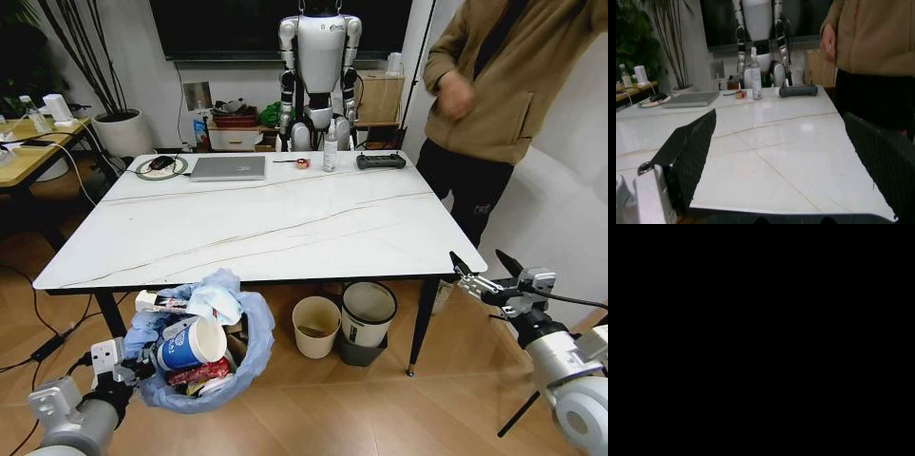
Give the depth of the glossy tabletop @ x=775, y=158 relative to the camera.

approximately 46.7 cm

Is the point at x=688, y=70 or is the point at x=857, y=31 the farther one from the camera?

the point at x=688, y=70

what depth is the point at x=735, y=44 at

approximately 246.6 cm

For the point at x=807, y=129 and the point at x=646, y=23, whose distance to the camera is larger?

the point at x=646, y=23

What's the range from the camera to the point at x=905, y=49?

approximately 54.8 cm

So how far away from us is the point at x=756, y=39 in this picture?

approximately 110.9 cm

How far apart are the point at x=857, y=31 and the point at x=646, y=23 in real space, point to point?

approximately 295.3 cm

